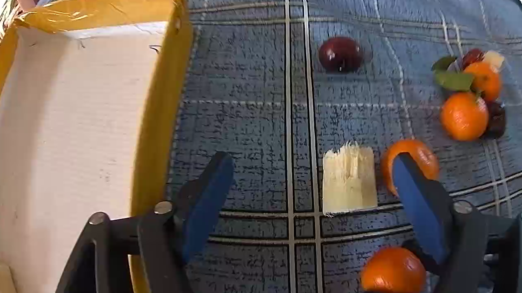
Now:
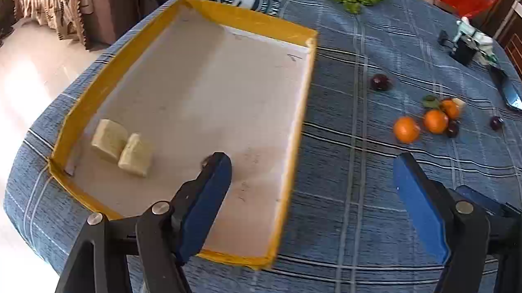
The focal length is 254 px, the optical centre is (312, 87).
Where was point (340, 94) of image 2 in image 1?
[253, 109]
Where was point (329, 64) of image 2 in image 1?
[231, 39]
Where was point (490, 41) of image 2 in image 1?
out of view
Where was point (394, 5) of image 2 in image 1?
out of view
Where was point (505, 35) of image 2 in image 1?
out of view
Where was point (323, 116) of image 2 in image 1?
hidden
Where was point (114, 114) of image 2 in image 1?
out of view
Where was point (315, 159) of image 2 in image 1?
[216, 287]
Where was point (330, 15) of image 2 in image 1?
out of view
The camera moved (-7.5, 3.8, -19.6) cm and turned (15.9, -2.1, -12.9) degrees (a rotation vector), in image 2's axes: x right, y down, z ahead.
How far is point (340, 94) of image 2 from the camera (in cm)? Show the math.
In image 1: (253, 109)
Lens distortion: small
Without the rotation = (253, 109) rotated by (-15.9, 2.1, 12.9) degrees = (248, 169)
Disparity in x = 248 − 340 = -92 px
Pixels from centre = 248 − 312 = -64 px
Depth = (focal length × move right − pixels from centre × move ahead) / disparity = (254 × (-7.5) − (-64) × (-19.6)) / (-92) = (-1905 − 1254.4) / (-92) = -3159.4 / (-92) = 34.3 cm
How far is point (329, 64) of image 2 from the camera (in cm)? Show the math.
In image 1: (231, 39)
Lens distortion: small
Without the rotation = (231, 39) rotated by (-15.9, 2.1, 12.9) degrees = (247, 94)
Disparity in x = 247 − 329 = -82 px
Pixels from centre = 247 − 312 = -65 px
Depth = (focal length × move right − pixels from centre × move ahead) / disparity = (254 × (-7.5) − (-65) × (-19.6)) / (-82) = (-1905 − 1274) / (-82) = -3179 / (-82) = 38.8 cm
